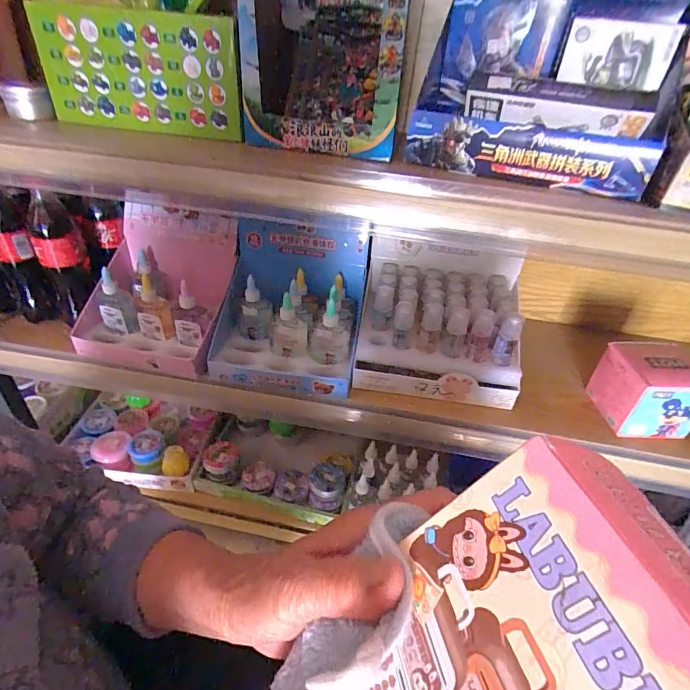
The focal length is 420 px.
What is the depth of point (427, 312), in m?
0.511
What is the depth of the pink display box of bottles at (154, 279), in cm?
61.0
